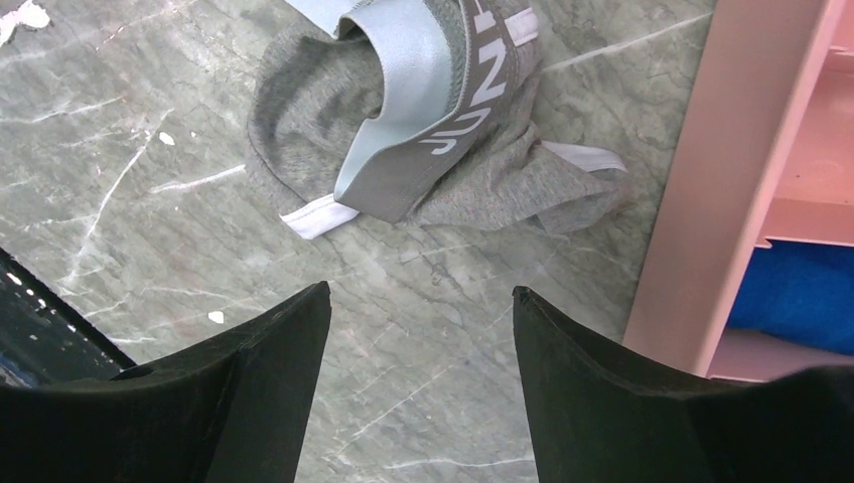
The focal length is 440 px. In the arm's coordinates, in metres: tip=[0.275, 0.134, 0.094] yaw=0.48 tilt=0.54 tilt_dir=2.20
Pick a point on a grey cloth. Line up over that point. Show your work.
Grey cloth: pixel (511, 183)
Going straight down, the gripper lands at: (439, 220)
Error right in the picture ≈ 0.033 m
Error up in the picture ≈ 0.030 m
Picture right, in the arm's axes = (cos(yaw), sin(yaw)) = (cos(0.48), sin(0.48)) = (0.887, 0.462)
Picture up, in the arm's axes = (-sin(yaw), cos(yaw)) = (-0.462, 0.887)
Move = error right · picture right + error up · picture up = 0.033 · (0.887, 0.462) + 0.030 · (-0.462, 0.887) = (0.015, 0.042) m
New position = tip + move = (0.275, 0.134) + (0.015, 0.042) = (0.290, 0.176) m
Length of the move = √(0.015² + 0.042²) = 0.045 m
Lined up to begin with (within 0.02 m)? 0.045 ≥ 0.02, so no
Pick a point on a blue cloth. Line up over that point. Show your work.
Blue cloth: pixel (796, 294)
Going straight down, the gripper lands at: (439, 220)
Error right in the picture ≈ 0.150 m
Error up in the picture ≈ -0.014 m
Picture right, in the arm's axes = (cos(yaw), sin(yaw)) = (cos(0.48), sin(0.48)) = (0.887, 0.462)
Picture up, in the arm's axes = (-sin(yaw), cos(yaw)) = (-0.462, 0.887)
Move = error right · picture right + error up · picture up = 0.150 · (0.887, 0.462) + (-0.014) · (-0.462, 0.887) = (0.140, 0.057) m
New position = tip + move = (0.275, 0.134) + (0.140, 0.057) = (0.415, 0.191) m
Length of the move = √(0.140² + 0.057²) = 0.151 m
Lined up to begin with (within 0.02 m)? 0.151 ≥ 0.02, so no
